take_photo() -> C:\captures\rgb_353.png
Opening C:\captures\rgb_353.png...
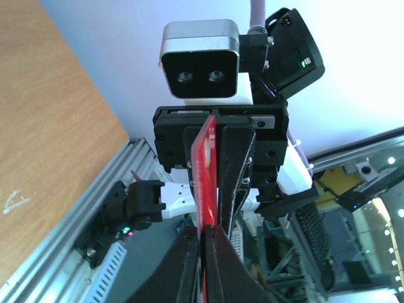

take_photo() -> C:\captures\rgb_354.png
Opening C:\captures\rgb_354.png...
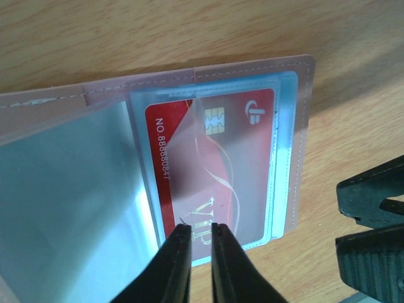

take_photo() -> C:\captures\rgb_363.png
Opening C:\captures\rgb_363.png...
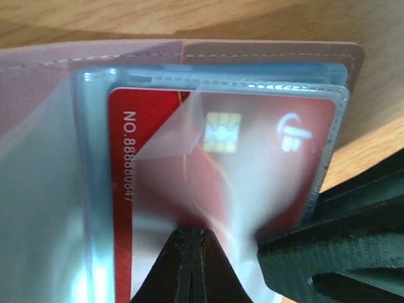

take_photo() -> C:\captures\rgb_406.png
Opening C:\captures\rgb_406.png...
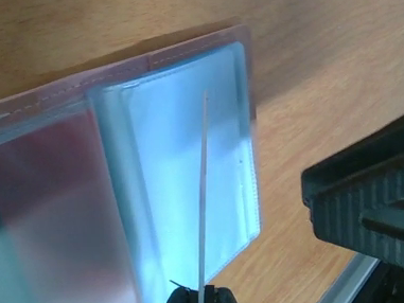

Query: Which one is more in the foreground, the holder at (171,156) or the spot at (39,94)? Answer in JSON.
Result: {"answer": "spot at (39,94)"}
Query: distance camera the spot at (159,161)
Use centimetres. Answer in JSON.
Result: {"answer_cm": 14.6}
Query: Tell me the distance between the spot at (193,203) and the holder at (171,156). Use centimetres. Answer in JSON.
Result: {"answer_cm": 2.5}
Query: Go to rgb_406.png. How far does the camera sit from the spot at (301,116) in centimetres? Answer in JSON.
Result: {"answer_cm": 23.7}
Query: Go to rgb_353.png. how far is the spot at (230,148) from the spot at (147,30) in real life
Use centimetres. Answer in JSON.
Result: {"answer_cm": 57.8}
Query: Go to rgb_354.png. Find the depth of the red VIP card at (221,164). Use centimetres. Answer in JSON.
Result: {"answer_cm": 11.0}
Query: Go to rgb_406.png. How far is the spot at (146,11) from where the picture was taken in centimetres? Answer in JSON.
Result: {"answer_cm": 14.3}
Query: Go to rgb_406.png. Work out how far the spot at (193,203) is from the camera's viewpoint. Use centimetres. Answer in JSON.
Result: {"answer_cm": 16.4}
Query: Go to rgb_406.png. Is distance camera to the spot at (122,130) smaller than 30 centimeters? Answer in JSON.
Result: {"answer": true}
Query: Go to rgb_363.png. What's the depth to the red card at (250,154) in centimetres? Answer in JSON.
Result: {"answer_cm": 8.2}
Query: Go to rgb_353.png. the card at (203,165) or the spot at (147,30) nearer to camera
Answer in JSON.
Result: {"answer": "card at (203,165)"}
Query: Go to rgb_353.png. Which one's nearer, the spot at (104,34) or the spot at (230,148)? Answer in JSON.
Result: {"answer": "spot at (230,148)"}
